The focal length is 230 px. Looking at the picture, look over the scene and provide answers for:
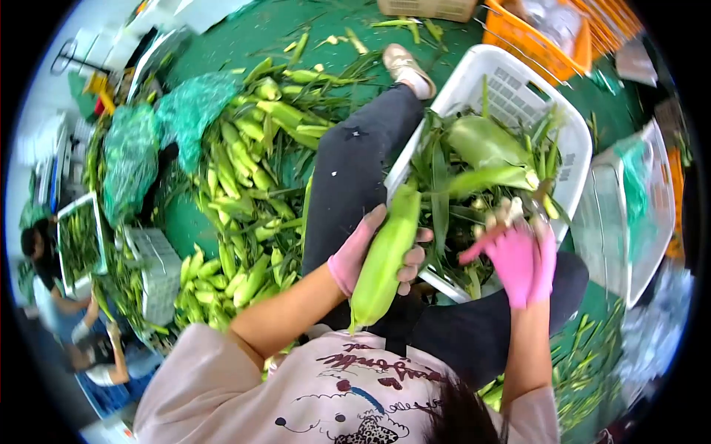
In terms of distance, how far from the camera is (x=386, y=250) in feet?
0.916

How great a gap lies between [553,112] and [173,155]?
63.29 inches

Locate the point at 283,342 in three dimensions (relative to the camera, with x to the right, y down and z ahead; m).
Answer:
(-0.104, 0.188, 0.294)

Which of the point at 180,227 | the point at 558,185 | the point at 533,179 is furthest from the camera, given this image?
the point at 180,227

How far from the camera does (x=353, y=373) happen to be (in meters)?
0.188

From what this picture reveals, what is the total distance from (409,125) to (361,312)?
485 mm

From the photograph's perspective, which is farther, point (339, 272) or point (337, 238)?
point (337, 238)

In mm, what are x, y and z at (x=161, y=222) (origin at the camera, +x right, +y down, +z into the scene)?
(-1070, 25, 947)

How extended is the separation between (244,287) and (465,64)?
3.084ft

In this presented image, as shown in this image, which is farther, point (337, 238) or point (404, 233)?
point (337, 238)

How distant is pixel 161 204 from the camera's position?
0.946 metres

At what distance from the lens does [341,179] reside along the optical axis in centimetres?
37.1

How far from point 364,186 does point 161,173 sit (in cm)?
126.4

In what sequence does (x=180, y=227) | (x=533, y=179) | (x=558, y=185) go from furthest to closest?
(x=180, y=227), (x=558, y=185), (x=533, y=179)

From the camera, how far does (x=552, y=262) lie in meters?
0.209

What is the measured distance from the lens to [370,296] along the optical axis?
0.270 metres

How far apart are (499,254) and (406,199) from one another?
6.67 inches

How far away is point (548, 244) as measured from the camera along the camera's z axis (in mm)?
209

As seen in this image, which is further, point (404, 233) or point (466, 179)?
point (466, 179)

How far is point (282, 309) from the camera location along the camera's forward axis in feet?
1.018

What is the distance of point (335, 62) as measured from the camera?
75.5cm

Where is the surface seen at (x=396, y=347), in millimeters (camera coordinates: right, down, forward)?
(66, 191, 294)

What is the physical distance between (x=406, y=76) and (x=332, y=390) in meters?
0.758
